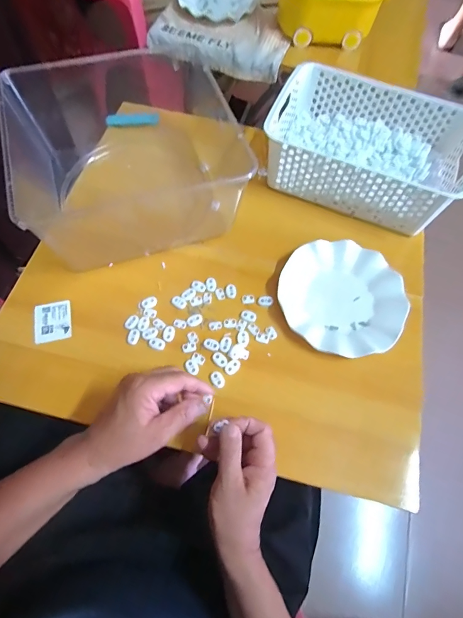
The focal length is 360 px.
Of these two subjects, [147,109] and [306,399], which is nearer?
[306,399]

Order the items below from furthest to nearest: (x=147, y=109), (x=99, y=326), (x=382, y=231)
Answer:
(x=147, y=109) → (x=382, y=231) → (x=99, y=326)

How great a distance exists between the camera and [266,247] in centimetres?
60.3

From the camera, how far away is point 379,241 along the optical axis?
0.626m

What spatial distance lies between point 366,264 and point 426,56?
1865mm

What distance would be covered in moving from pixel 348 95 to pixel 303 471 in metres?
0.613

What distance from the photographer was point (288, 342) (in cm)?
51.1

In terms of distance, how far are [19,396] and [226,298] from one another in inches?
11.94

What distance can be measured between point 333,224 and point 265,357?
0.958 ft

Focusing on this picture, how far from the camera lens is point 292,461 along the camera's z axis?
48.4cm

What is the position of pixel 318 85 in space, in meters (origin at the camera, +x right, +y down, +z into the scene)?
(0.152, -0.389, 0.632)

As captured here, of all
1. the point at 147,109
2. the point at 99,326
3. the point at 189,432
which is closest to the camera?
the point at 189,432

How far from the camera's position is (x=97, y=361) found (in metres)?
0.489

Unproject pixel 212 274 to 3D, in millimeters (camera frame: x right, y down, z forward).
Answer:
(-29, -54, 556)

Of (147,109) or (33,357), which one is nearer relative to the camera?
(33,357)

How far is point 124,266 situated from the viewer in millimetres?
556

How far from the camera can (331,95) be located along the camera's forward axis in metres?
0.639

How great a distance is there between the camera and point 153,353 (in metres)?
0.497

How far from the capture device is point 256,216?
2.063ft

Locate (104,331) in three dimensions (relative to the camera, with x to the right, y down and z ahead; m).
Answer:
(-0.178, 0.031, 0.509)

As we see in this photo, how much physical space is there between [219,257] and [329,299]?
0.183 metres

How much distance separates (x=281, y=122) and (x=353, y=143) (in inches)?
5.10

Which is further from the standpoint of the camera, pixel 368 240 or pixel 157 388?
pixel 368 240
